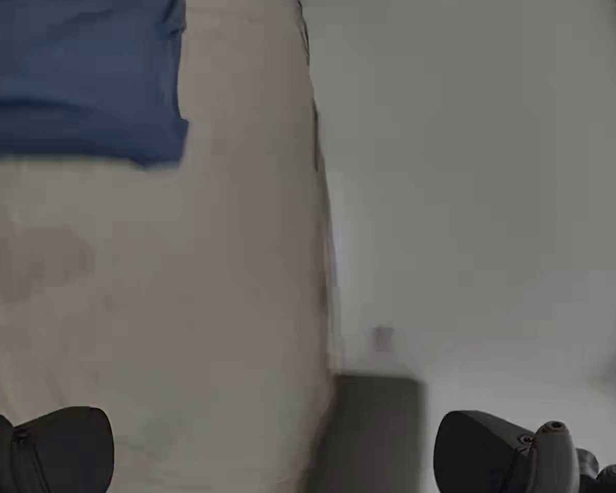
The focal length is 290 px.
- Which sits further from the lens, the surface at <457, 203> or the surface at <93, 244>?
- The surface at <457, 203>
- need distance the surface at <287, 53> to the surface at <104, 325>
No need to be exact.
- 98 centimeters
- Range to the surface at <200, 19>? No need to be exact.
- 43 centimeters
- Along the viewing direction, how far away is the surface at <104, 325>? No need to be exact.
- 28 centimeters
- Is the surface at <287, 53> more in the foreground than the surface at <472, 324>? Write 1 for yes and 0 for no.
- 1
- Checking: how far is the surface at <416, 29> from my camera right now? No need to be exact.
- 101 centimeters
